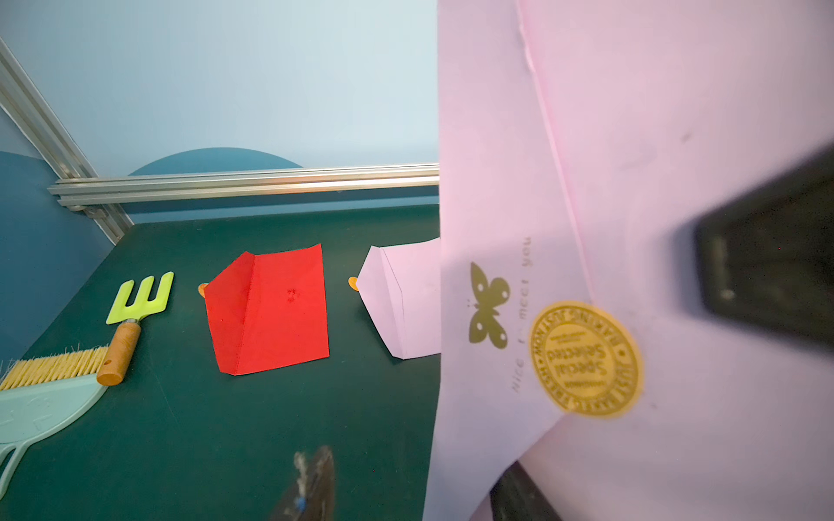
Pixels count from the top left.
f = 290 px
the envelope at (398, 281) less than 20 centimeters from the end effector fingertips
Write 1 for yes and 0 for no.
0

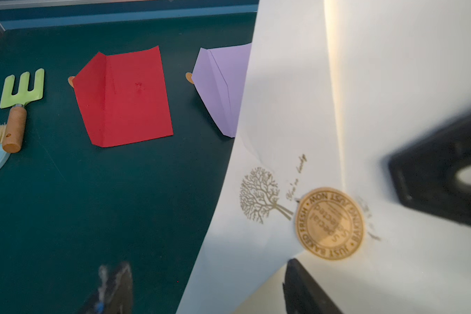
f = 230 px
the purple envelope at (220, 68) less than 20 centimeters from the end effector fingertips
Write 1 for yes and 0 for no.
0

